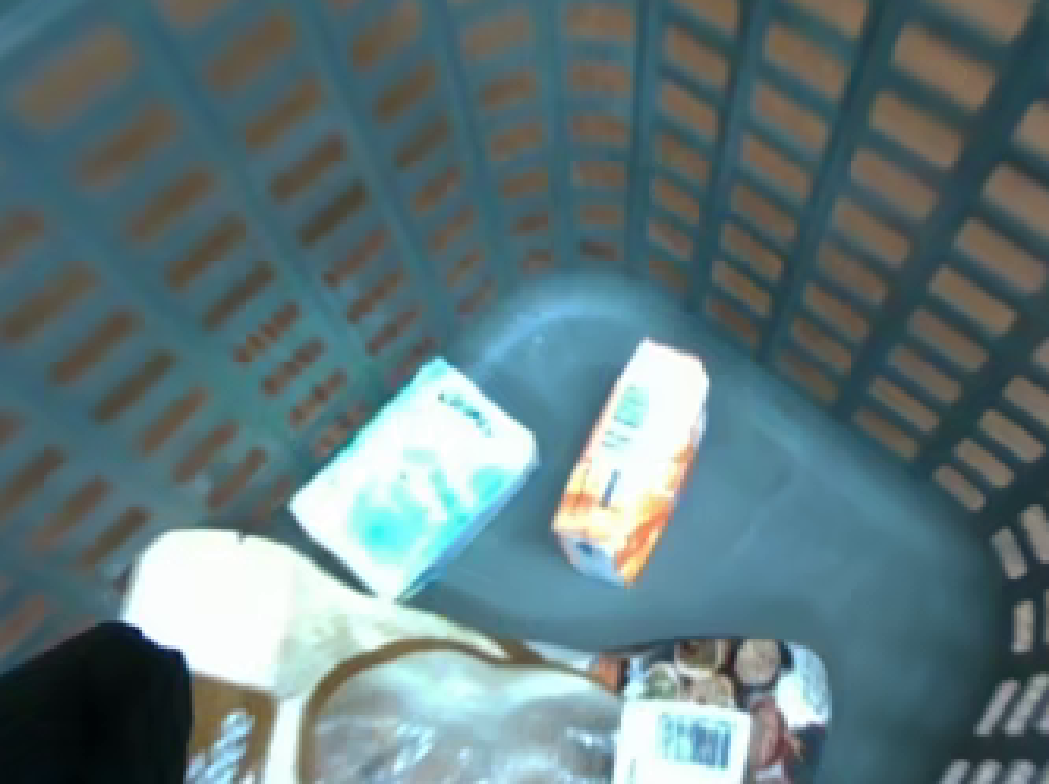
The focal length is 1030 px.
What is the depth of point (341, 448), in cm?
37.0
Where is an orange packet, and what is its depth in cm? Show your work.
Pixel: (631, 470)
Opposite edges: (582, 572), (689, 358)
Apparent size = sqrt((689 - 582)^2 + (572 - 358)^2) = 239 px
True size: about 8.1 cm
Depth = focal length * true size / apparent size = 1030 * 8.1 / 239 = 34.9 cm
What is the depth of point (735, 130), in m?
0.309
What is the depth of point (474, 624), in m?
0.358
